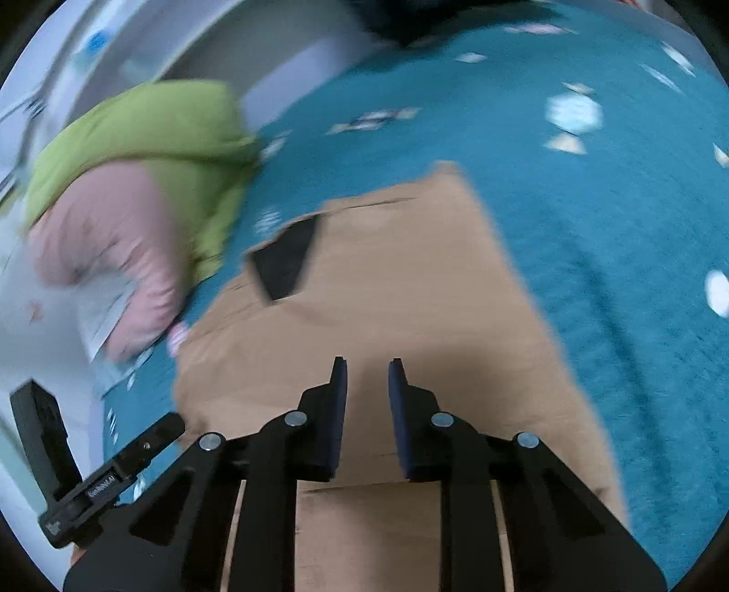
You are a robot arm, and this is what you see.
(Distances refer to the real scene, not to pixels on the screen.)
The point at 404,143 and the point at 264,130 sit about 591 millimeters from each other.
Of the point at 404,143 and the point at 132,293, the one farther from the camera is the point at 132,293.
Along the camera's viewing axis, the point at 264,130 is 722 millimeters out.
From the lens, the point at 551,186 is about 220 millimeters away.
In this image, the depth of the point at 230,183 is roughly 535 millimeters.
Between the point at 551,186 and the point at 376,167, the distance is 230 millimeters.
